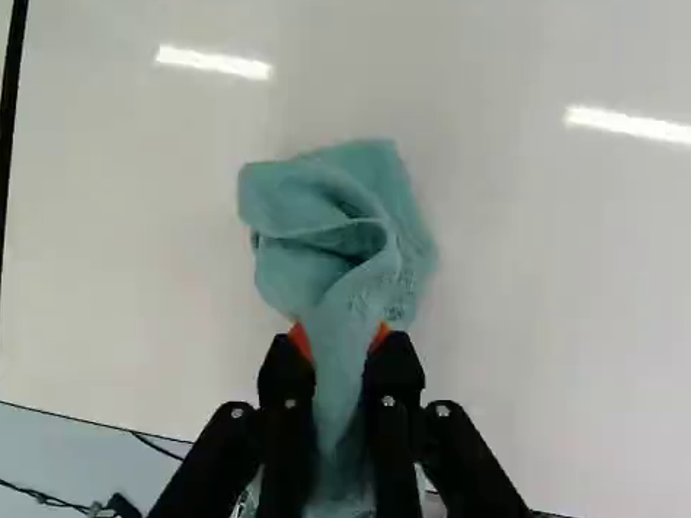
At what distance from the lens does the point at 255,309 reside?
27.5 cm

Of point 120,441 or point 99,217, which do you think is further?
point 120,441

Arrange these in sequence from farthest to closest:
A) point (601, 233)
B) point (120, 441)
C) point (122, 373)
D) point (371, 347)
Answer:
point (120, 441), point (122, 373), point (601, 233), point (371, 347)

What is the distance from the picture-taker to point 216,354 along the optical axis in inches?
11.00

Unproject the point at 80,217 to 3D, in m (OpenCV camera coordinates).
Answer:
(-0.220, -0.035, 0.281)

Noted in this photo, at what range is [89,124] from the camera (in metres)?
0.276

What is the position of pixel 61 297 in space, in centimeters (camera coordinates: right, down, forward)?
(-24.1, 3.3, 28.6)

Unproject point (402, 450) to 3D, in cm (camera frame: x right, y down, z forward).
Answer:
(1.8, 6.0, 10.9)

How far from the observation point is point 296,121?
26.5cm

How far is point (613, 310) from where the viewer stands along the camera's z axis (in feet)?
0.844

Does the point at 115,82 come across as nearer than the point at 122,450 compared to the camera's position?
Yes

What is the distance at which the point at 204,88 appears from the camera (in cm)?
26.9

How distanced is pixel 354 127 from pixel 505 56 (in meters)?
0.119

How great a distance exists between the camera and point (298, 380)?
0.127 m

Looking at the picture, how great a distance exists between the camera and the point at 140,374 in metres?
0.285

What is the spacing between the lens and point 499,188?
0.847 ft

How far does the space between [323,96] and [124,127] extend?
0.534 ft

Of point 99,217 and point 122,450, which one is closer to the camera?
point 99,217

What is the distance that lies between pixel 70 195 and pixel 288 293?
242 millimetres

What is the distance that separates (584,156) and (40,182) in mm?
429

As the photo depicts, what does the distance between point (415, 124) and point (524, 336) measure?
17.8 centimetres

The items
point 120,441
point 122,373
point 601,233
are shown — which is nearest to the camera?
point 601,233

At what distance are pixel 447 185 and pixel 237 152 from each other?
163mm
